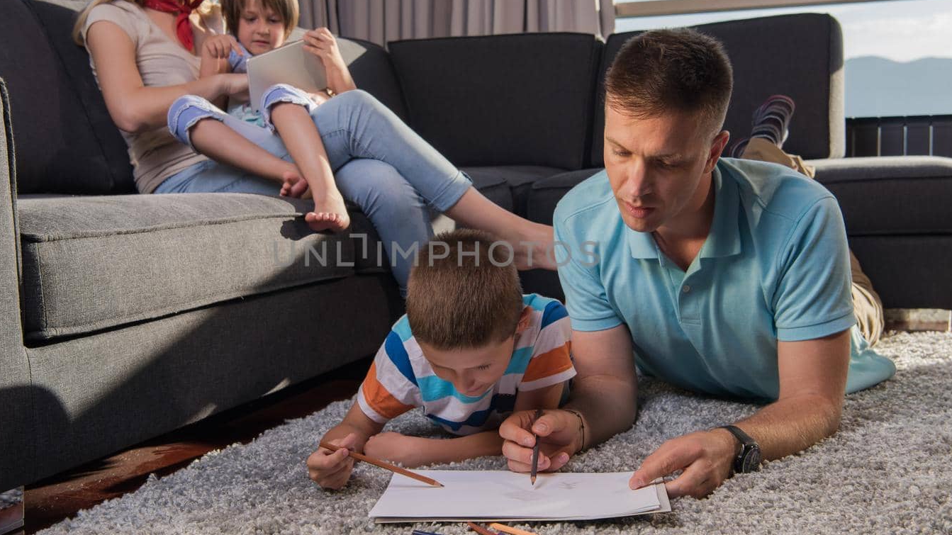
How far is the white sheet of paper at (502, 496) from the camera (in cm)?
105.7
